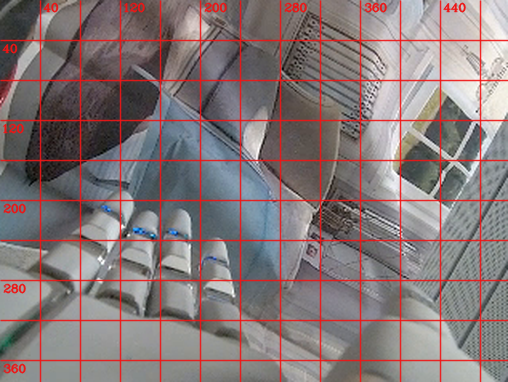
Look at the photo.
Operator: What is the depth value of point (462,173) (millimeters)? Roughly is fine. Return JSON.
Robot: {"estimate_mm": 809}
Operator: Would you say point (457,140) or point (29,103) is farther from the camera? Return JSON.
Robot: {"estimate": "point (457,140)"}
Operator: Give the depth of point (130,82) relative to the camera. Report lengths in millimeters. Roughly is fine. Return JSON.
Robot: {"estimate_mm": 604}
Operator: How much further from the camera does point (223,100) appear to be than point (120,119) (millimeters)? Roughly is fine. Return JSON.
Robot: {"estimate_mm": 110}
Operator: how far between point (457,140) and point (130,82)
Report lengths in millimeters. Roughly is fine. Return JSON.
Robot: {"estimate_mm": 664}
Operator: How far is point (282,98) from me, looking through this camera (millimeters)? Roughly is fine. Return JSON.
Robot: {"estimate_mm": 721}
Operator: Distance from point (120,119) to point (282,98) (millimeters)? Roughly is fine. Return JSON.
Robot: {"estimate_mm": 311}
